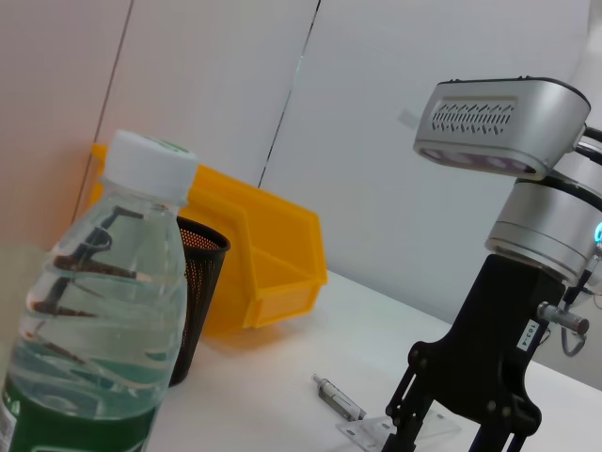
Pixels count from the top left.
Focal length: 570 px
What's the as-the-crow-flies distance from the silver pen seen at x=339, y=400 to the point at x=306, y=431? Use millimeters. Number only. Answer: 53
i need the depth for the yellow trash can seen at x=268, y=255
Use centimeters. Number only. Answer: 59.7
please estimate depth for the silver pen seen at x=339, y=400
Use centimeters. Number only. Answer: 45.2
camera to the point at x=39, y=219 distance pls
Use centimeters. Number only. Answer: 56.9
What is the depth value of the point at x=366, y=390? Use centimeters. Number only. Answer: 50.8
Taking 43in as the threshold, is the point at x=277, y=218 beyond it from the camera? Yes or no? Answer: No
